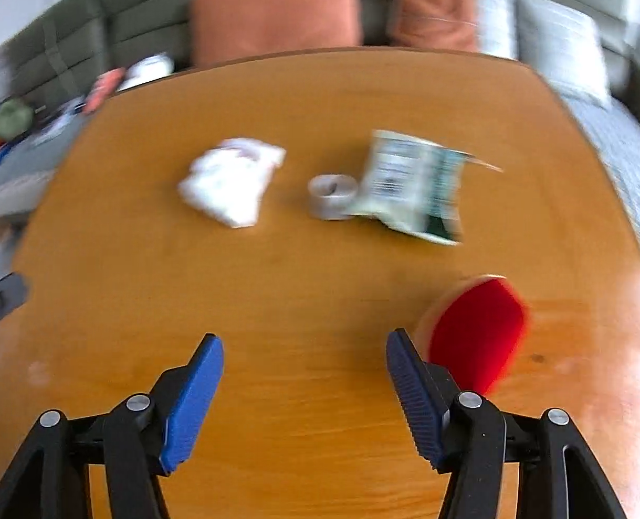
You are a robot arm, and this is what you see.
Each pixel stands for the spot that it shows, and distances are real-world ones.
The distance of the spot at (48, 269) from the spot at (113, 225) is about 101 mm.
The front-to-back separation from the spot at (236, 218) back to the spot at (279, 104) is 90 mm.
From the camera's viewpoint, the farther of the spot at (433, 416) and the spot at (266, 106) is the spot at (266, 106).
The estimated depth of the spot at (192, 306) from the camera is 232 mm.
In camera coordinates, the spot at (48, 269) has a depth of 264 mm.
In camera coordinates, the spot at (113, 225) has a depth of 281 mm.
